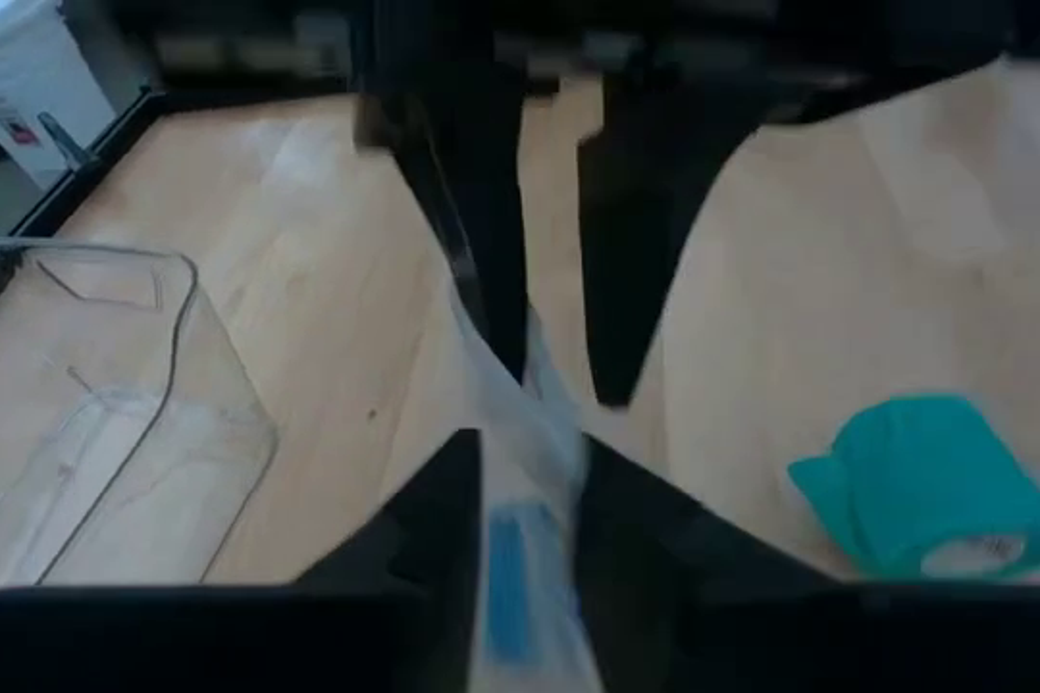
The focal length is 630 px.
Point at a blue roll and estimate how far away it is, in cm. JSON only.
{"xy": [931, 507], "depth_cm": 19.7}
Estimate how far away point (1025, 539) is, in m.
0.19
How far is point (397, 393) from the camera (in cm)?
32.8
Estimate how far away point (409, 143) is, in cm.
13.6
